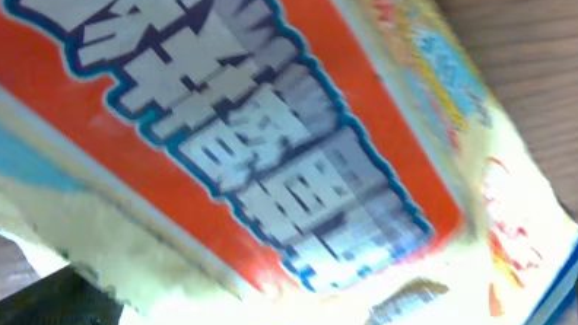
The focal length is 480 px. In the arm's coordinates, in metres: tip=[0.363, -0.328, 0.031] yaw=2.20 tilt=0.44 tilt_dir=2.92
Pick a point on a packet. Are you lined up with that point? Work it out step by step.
Packet: at (190, 150)
Spot straight below the gripper: (299, 218)
Offset right in the image ~ -0.028 m
Offset up in the image ~ 0.031 m
Image right, in the arm's axes = (cos(yaw), sin(yaw)) = (cos(2.20), sin(2.20)) = (-0.589, 0.808)
Image up, in the arm's axes = (-sin(yaw), cos(yaw)) = (-0.808, -0.589)
Move = offset right * image right + offset up * image up = -0.028 * (-0.589, 0.808) + 0.031 * (-0.808, -0.589) = (-0.009, -0.041) m
Target = tip + move = (0.363, -0.328) + (-0.009, -0.041) = (0.354, -0.369) m
Length of the move = sqrt((-0.009)**2 + (-0.041)**2) = 0.042 m
Lined up (within 0.02 m)? 0.042 >= 0.02, so no
